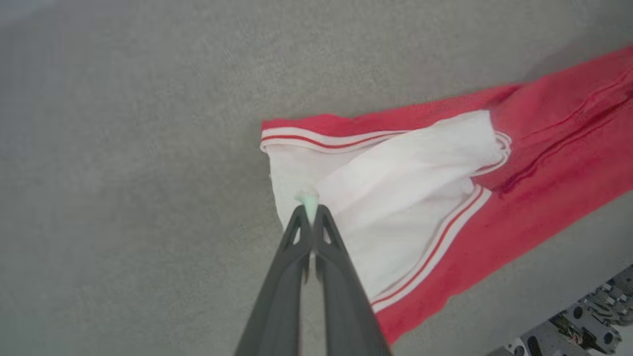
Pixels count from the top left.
The depth of pixel 225,335 is 19.9 centimetres.
Pixel 422,272 lies at roughly 19.7 centimetres from the camera.
Of pixel 399,245 and pixel 578,216, the camera is closer to pixel 399,245.
In camera coordinates, pixel 527,221 has a depth of 21.8 centimetres.
Going straight from pixel 399,245 to pixel 527,221 covers 13.2 centimetres.
As far as I can tell, pixel 443,179 is 19.6 centimetres from the camera.
Seen from the camera, pixel 382,149 lies at a depth of 19.0 centimetres.
